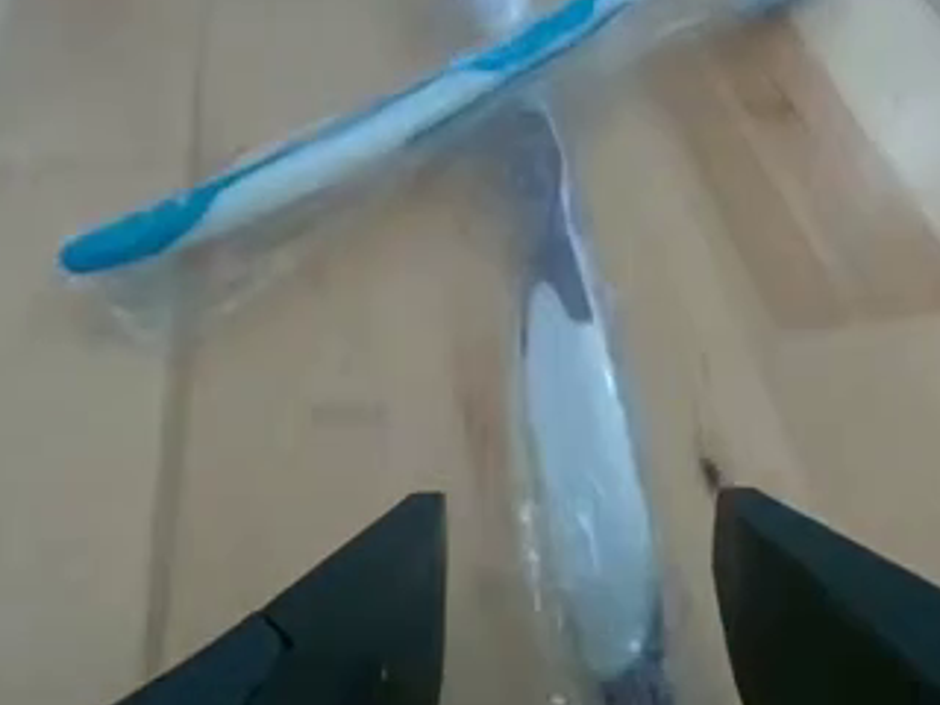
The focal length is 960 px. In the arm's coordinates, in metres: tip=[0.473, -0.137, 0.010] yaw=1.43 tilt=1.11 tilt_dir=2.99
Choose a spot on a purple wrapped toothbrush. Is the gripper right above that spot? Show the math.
Purple wrapped toothbrush: at (574, 474)
Spot straight below the gripper: (581, 596)
Gap right in the image ≈ 0.000 m
Gap up in the image ≈ 0.018 m
Image right, in the arm's axes = (cos(yaw), sin(yaw)) = (cos(1.43), sin(1.43)) = (0.140, 0.990)
Image up, in the arm's axes = (-sin(yaw), cos(yaw)) = (-0.990, 0.140)
Move = gap right * image right + gap up * image up = 0.000 * (0.140, 0.990) + 0.018 * (-0.990, 0.140) = (-0.018, 0.003) m
Goal = tip + move = (0.473, -0.137) + (-0.018, 0.003) = (0.455, -0.134) m
Length of the move = sqrt((-0.018)^2 + 0.003^2) = 0.018 m
Lined up (within 0.02 m)? 0.018 < 0.02, so yes
